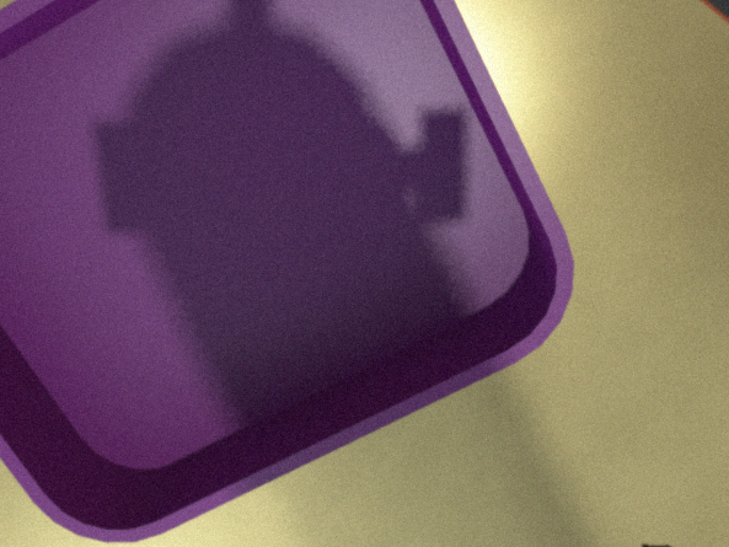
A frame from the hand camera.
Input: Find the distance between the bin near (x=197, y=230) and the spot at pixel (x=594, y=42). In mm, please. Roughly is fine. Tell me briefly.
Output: Best guess: 199 millimetres.
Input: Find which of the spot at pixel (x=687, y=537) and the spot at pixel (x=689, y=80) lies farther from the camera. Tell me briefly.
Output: The spot at pixel (x=687, y=537) is further.
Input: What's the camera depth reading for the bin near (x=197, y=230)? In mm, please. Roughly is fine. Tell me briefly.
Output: 382 millimetres from the camera.
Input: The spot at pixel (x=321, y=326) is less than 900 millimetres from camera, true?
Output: Yes
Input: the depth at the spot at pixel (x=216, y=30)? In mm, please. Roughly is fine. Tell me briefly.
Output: The camera is 355 millimetres from the spot at pixel (x=216, y=30).
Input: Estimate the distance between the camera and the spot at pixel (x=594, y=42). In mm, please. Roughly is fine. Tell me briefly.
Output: The spot at pixel (x=594, y=42) sits about 364 millimetres away.
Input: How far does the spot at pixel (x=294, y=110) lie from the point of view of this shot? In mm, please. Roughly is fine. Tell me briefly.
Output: About 366 millimetres.
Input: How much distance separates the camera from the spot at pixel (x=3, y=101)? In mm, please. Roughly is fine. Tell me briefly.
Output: Somewhere near 362 millimetres.
